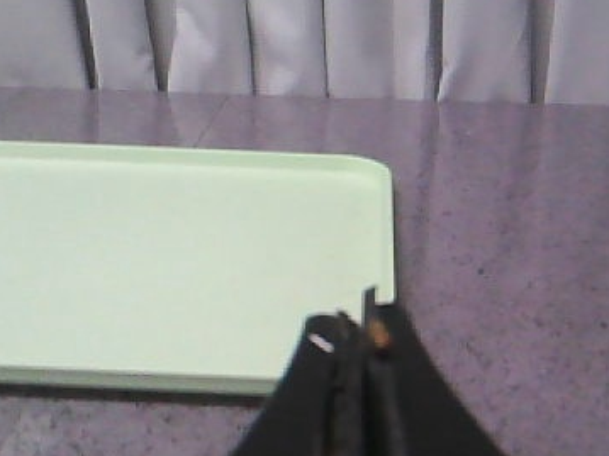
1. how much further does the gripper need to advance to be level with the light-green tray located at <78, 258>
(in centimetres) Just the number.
27.3
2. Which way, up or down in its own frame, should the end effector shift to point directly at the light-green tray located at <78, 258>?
down
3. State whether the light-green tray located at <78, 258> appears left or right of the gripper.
left
